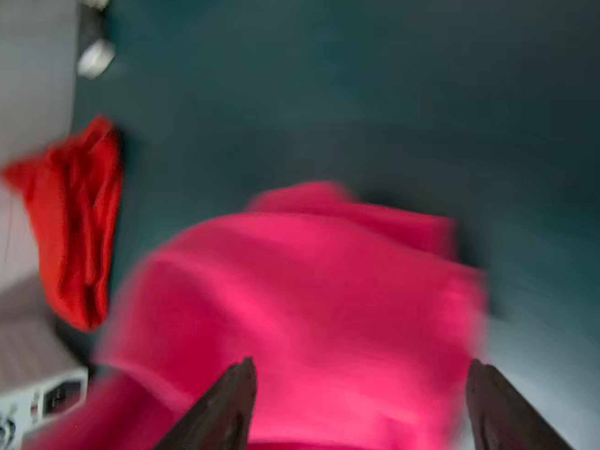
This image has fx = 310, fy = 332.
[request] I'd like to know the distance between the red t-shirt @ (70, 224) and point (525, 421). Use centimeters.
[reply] I'd say 48 centimeters.
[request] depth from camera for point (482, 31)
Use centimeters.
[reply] Approximately 16 centimeters.
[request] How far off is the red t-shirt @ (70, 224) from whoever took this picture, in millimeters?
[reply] That's 420 millimeters.
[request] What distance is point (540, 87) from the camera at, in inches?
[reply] Its depth is about 6 inches.
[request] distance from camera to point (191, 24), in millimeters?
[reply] Point (191, 24) sits about 336 millimeters away.
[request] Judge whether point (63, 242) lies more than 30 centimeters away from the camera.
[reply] yes
